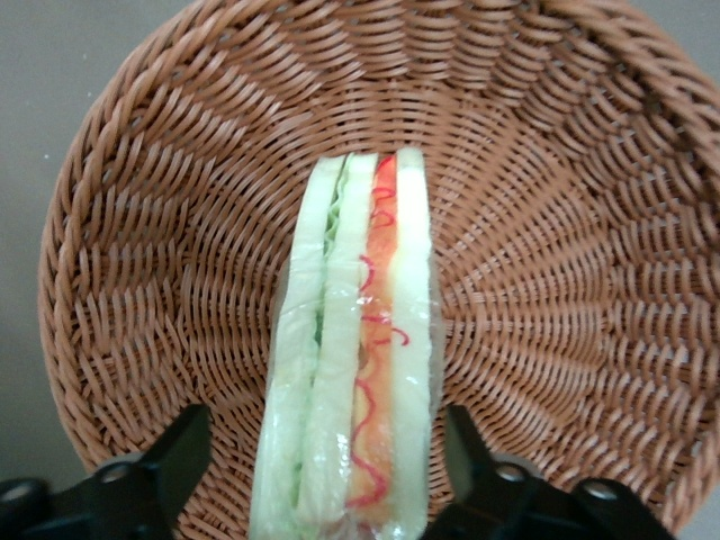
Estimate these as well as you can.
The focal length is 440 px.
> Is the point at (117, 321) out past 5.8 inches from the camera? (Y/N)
Y
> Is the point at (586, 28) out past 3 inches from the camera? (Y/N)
Y
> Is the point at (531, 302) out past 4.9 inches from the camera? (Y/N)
Y
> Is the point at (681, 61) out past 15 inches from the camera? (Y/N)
N
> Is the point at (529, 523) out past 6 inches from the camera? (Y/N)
N
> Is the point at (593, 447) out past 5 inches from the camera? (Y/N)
Y
